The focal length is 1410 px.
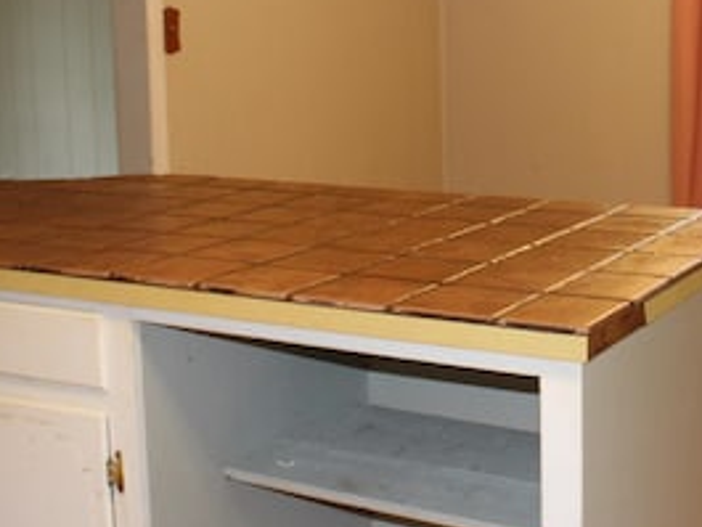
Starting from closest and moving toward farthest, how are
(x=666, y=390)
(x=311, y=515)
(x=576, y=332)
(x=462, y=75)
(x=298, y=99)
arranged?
1. (x=576, y=332)
2. (x=666, y=390)
3. (x=311, y=515)
4. (x=298, y=99)
5. (x=462, y=75)

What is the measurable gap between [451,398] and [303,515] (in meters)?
0.33

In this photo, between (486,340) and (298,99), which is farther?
(298,99)

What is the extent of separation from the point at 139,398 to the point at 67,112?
4240 mm

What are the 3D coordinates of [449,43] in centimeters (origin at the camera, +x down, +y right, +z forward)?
(-89, 40, 568)

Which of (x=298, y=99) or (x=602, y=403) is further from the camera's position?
(x=298, y=99)

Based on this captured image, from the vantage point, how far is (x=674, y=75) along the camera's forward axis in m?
5.14

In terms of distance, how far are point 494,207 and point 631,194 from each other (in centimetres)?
295

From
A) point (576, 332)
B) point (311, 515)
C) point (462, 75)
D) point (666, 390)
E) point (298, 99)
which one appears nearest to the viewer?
point (576, 332)

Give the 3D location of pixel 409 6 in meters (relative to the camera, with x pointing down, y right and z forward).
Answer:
(-1.00, 0.22, 5.45)

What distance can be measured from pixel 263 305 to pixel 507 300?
1.18 ft

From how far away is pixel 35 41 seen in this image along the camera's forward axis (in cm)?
634

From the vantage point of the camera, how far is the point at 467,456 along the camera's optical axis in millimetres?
2351

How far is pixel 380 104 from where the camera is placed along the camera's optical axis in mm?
5305

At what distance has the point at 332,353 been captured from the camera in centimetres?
257

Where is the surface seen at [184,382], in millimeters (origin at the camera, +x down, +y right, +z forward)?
(186, -260, 2292)

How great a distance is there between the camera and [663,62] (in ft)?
17.2

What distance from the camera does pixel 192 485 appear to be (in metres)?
2.33

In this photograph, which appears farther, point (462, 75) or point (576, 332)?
point (462, 75)

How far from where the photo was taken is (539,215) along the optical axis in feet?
8.16

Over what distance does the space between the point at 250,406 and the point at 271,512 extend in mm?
202

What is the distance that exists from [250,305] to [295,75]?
2.84 meters

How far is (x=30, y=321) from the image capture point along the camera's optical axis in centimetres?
231
